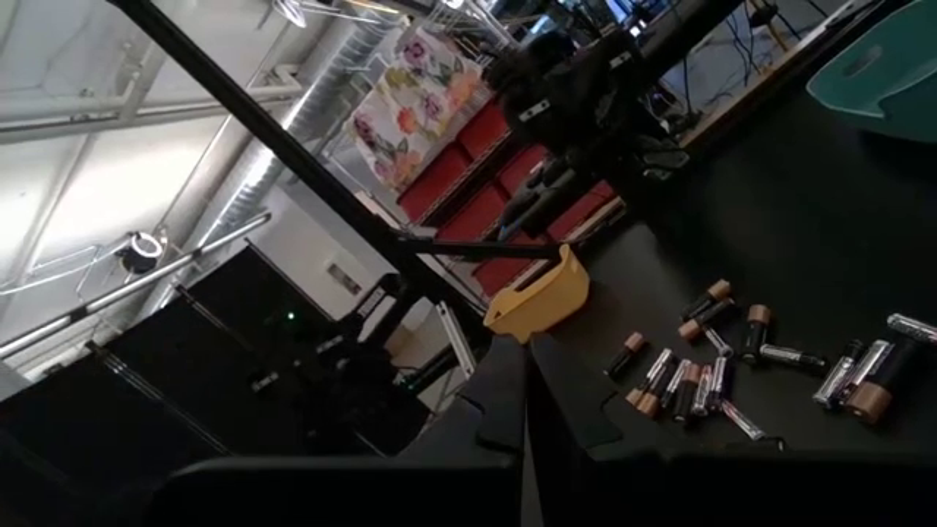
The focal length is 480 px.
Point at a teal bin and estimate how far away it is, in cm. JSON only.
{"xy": [873, 85], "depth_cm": 44.4}
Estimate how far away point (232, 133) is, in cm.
418.5
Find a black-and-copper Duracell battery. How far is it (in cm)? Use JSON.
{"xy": [759, 314], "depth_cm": 34.8}
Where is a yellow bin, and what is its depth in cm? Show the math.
Pixel: (529, 309)
Opposite edges: (495, 332), (583, 267)
Span in pixels = √((583 - 495)² + (332 - 267)²) = 109 px
Real span ≈ 14.7 cm
Depth = focal length · real span / span in pixels = 480 · 14.7 / 109 = 64.7 cm
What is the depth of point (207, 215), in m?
4.368
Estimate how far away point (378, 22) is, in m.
4.104
